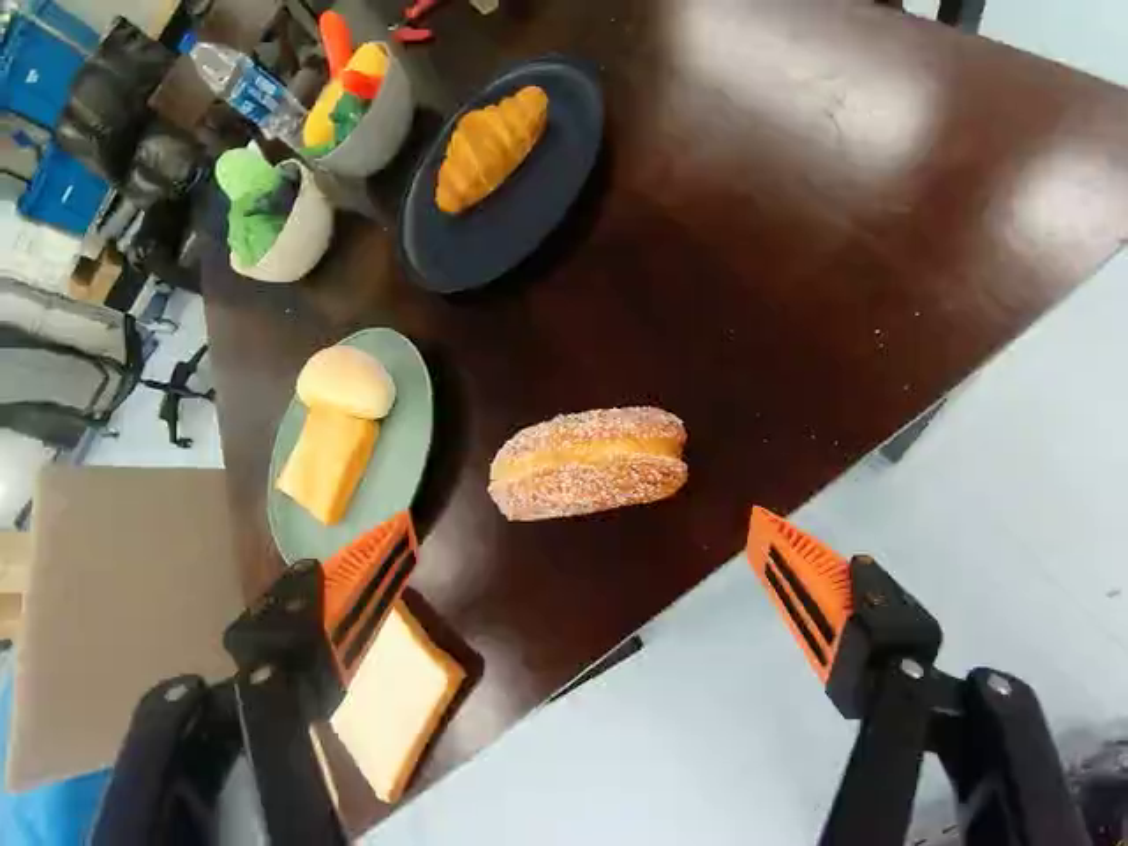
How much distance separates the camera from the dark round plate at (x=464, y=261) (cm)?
The dark round plate at (x=464, y=261) sits about 40.4 cm away.
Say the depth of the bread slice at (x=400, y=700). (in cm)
The depth is 29.7 cm.
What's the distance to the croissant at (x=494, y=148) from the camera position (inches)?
It's about 15.1 in away.
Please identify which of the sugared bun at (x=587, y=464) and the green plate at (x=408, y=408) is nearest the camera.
The sugared bun is in front.
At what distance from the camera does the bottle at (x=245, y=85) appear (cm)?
I'd say 50.9 cm.
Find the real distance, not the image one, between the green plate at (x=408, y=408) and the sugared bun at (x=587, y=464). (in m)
~0.235 m
